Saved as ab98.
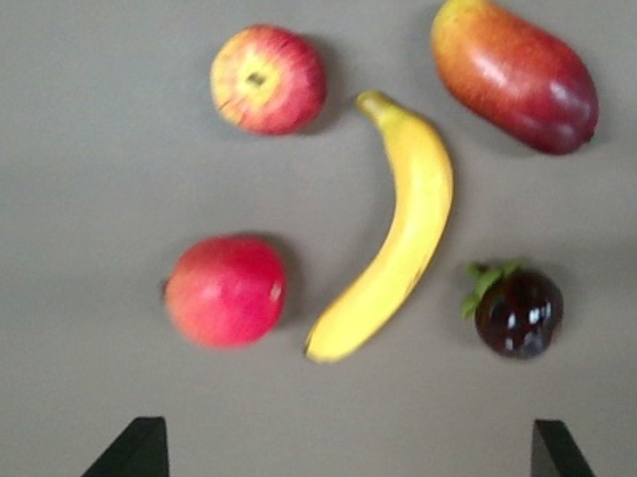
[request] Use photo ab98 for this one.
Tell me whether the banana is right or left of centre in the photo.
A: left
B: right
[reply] B
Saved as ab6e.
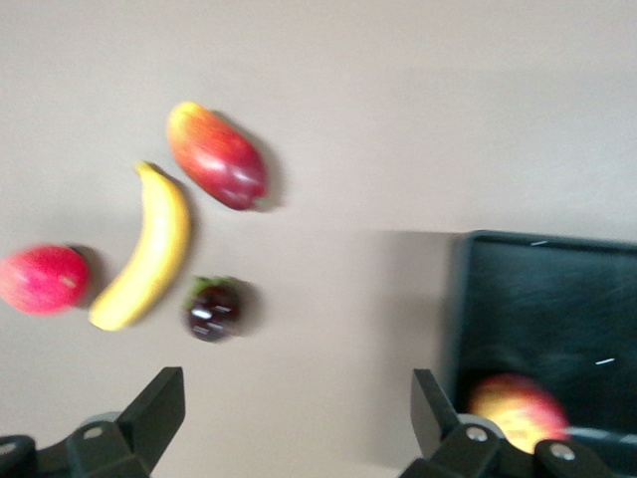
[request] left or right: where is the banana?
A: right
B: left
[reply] B
